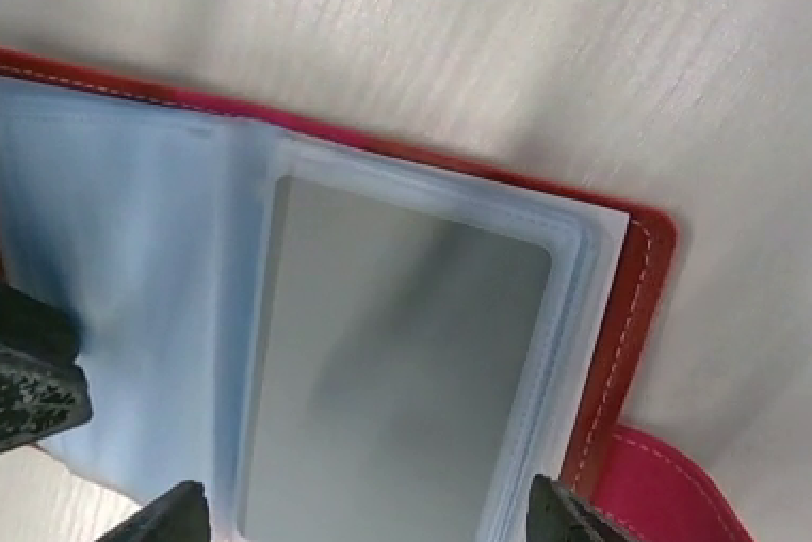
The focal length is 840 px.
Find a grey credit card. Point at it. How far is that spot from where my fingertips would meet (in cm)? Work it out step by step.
Where the fingertips would meet: at (368, 498), depth ≈ 14.9 cm
Grey credit card: at (397, 323), depth ≈ 16.2 cm
Forward = object depth − fingertip depth = 16.2 − 14.9 = 1.3 cm
Right of the fingertips ≈ 0.5 cm
Down from the fingertips ≈ -3.2 cm
Total distance = √(forward² + right² + down²) = √(1.3² + 0.5² + (-3.2)²) = 3.5 cm
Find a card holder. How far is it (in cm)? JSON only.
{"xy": [173, 216], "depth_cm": 17.4}
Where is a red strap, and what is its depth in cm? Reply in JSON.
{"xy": [653, 493], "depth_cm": 15.7}
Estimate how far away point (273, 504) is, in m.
0.191
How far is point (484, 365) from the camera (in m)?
0.158
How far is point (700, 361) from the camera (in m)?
0.148
